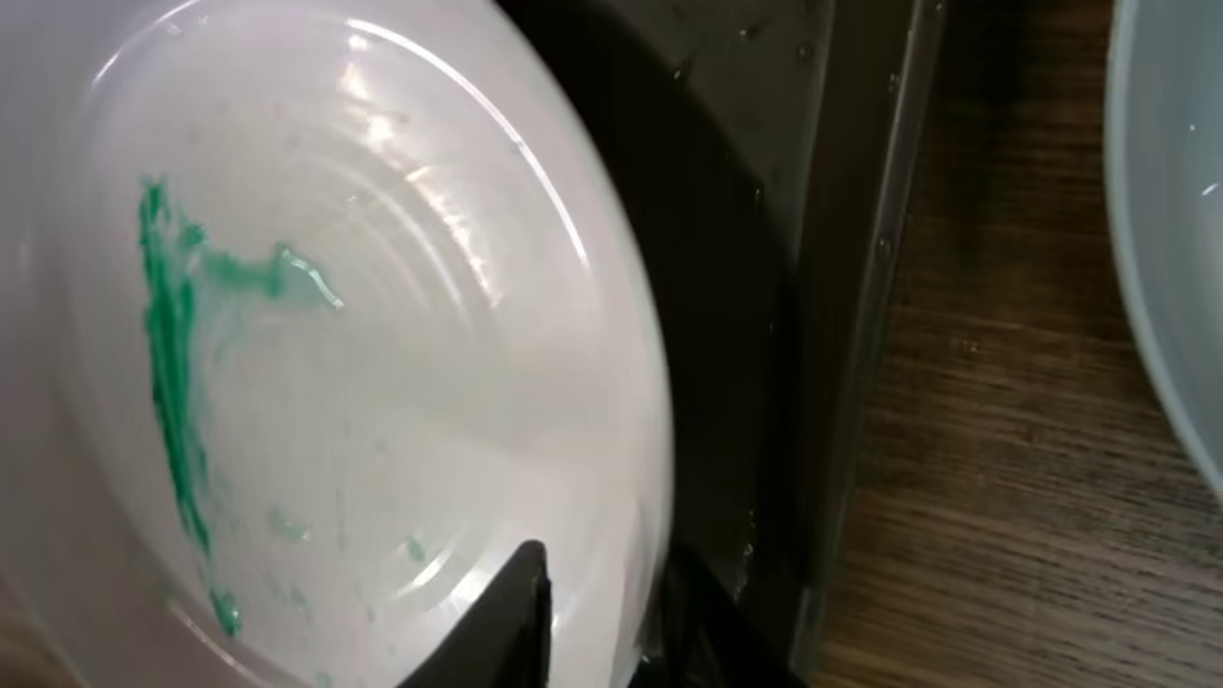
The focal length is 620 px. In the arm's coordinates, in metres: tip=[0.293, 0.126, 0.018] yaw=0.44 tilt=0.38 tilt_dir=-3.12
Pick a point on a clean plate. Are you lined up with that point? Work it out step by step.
Clean plate: pixel (1176, 228)
Going straight down, the gripper lands at: (635, 518)
Gap right in the image ~ 0.070 m
Gap up in the image ~ 0.051 m
Image right, in the arm's axes = (cos(yaw), sin(yaw)) = (cos(0.44), sin(0.44)) = (0.905, 0.426)
Image up, in the arm's axes = (-sin(yaw), cos(yaw)) = (-0.426, 0.905)
Move = gap right * image right + gap up * image up = 0.070 * (0.905, 0.426) + 0.051 * (-0.426, 0.905) = (0.042, 0.076) m
New position = tip + move = (0.293, 0.126) + (0.042, 0.076) = (0.335, 0.202) m
Length of the move = sqrt(0.042**2 + 0.076**2) = 0.087 m
Lined up (within 0.02 m)? 0.087 >= 0.02, so no
